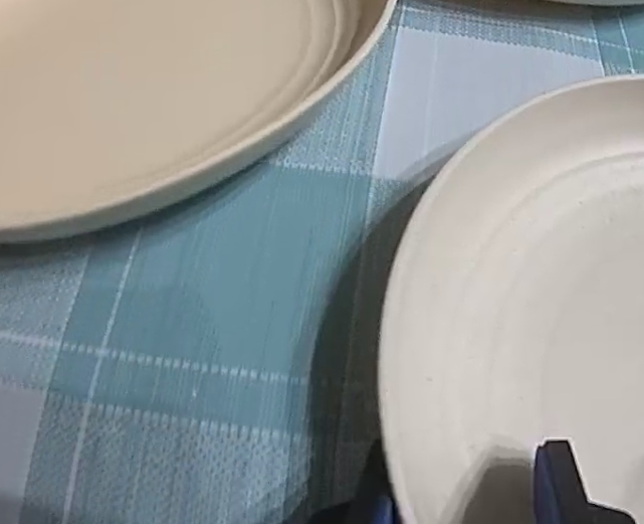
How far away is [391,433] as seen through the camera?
0.363 feet

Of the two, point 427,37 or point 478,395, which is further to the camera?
point 427,37

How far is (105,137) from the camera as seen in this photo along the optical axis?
0.602 feet

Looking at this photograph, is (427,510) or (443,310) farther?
(443,310)

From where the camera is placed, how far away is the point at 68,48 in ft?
0.690

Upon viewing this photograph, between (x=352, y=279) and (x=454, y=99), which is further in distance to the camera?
(x=454, y=99)

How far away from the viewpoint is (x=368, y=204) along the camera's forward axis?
16.8 cm

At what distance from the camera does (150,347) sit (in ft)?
0.481

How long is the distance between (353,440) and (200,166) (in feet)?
0.235

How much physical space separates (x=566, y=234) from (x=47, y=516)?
0.147 metres

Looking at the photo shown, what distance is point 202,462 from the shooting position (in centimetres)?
13.1

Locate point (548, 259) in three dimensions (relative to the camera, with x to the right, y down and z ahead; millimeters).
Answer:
(57, -1, 149)

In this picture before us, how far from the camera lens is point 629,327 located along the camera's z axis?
0.140 metres

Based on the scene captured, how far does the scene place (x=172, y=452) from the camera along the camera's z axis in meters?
0.133

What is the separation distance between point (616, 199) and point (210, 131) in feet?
0.390

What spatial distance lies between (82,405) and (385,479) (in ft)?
0.253

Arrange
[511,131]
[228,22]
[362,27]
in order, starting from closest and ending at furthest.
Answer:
[511,131] < [362,27] < [228,22]

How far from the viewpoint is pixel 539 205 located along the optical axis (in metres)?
0.156

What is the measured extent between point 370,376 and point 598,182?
8.5 centimetres

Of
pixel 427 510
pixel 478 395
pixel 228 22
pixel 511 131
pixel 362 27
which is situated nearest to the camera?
pixel 427 510

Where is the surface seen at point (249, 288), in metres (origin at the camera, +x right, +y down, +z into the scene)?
(-0.018, 0.006, 0.155)

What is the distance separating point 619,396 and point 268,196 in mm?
105

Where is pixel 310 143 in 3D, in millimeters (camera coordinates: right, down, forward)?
(-4, -35, 181)
